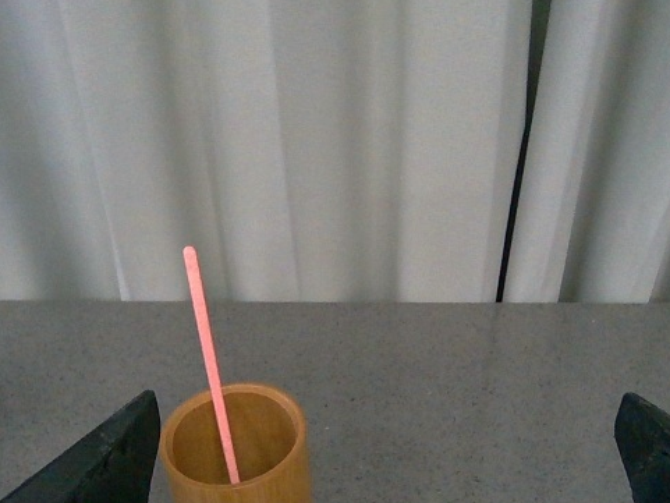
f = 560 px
- the chopstick at pixel 208,346 distance to camera: 0.311 metres
- viewer distance to the point at 109,315: 0.629 metres
- the point at 500,471 depth (from camera): 0.427 metres
- camera range to the point at 152,94: 0.563 metres
